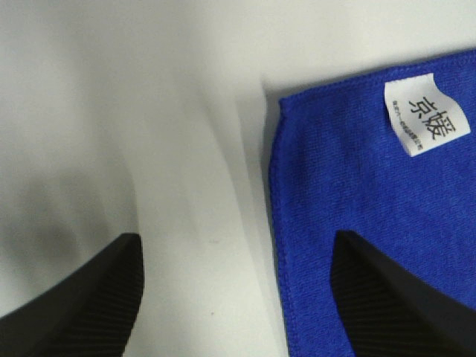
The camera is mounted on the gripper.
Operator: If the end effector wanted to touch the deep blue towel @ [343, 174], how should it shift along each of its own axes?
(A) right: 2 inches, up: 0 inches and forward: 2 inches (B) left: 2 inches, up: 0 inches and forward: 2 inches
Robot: (A)
